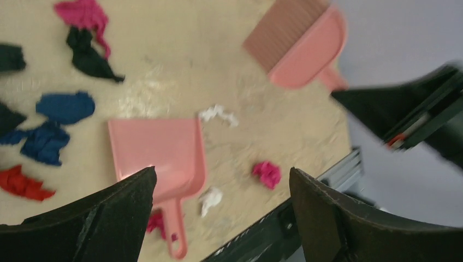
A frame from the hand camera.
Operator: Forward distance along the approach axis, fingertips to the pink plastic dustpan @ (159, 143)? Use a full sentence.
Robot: To be level with the pink plastic dustpan @ (159, 143), the gripper must still advance 5.9 inches.
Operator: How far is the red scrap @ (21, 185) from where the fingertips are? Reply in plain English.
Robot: Straight-line range from the fingertips to the red scrap @ (21, 185): 9.8 inches.
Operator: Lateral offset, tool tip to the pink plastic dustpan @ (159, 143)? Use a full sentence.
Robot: The left/right gap between the gripper fingers and the pink plastic dustpan @ (159, 143) measures 4.2 inches left.
